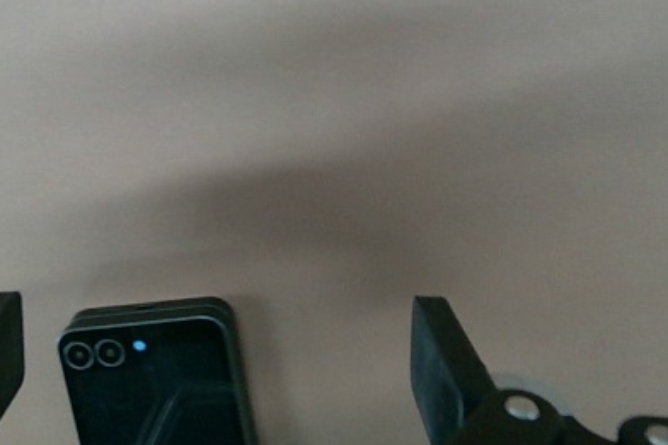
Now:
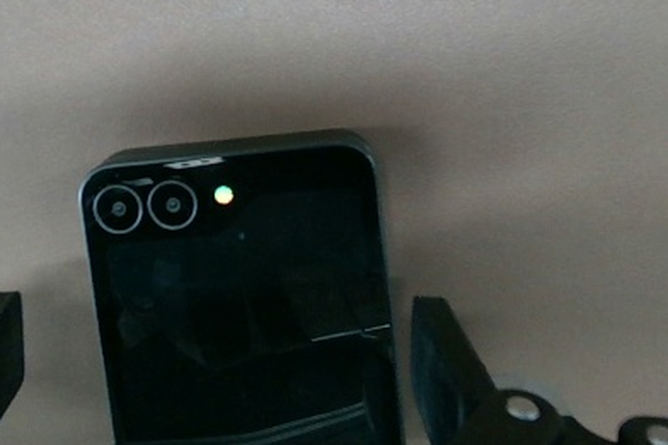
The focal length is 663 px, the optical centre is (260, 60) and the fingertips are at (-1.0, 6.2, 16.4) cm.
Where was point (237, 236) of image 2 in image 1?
[149, 368]
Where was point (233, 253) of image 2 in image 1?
[148, 378]
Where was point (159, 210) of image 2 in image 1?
[102, 356]
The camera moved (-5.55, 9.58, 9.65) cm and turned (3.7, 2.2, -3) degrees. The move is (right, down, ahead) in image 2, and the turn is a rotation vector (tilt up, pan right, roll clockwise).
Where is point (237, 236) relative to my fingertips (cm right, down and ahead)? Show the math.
Same point in image 1: (149, 368)
Lens distortion: small
With the camera's turn undone = (149, 368) rotated by (-3.7, -2.2, 3) degrees = (101, 417)
Parallax in y = 417 − 236 = 181 px
Pixels from centre = 417 − 60 = 357 px
Depth = (focal length × move down − pixels from centre × move ahead) ÷ parallax = (663 × 9.58 − 357 × 9.65) ÷ 181 = (6351.54 − 3445.05) ÷ 181 = 2906.49 ÷ 181 = 16.1 cm
Right of the camera = (x − centre x) × depth ÷ focal length = (237 − 260) × 16.1 ÷ 663 = -0.6 cm
Down from the camera = (y − centre y) × depth ÷ focal length = (236 − 60) × 16.1 ÷ 663 = 4.3 cm
From the fingertips = (right, down, depth) − fingertips = (-0.6, 4.3, 16.1) − (-1.0, 6.2, 16.4) = (0.4, -1.9, -0.3) cm
Is that point where the fingertips would close? no
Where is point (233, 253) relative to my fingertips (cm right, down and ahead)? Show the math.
Same point in image 1: (148, 378)
Lens distortion: small
With the camera's turn undone = (148, 378) rotated by (-3.7, -2.2, 3) degrees = (99, 428)
Parallax in y = 428 − 253 = 175 px
Pixels from centre = 428 − 60 = 368 px
Depth = (focal length × move down − pixels from centre × move ahead) ÷ parallax = (663 × 9.58 − 368 × 9.65) ÷ 175 = (6351.54 − 3551.2) ÷ 175 = 2800.34 ÷ 175 = 16.0 cm
Right of the camera = (x − centre x) × depth ÷ focal length = (233 − 260) × 16.0 ÷ 663 = -0.7 cm
Down from the camera = (y − centre y) × depth ÷ focal length = (253 − 60) × 16.0 ÷ 663 = 4.7 cm
From the fingertips = (right, down, depth) − fingertips = (-0.7, 4.7, 16.0) − (-1.0, 6.2, 16.4) = (0.3, -1.5, -0.4) cm
Is that point where the fingertips would close? maybe
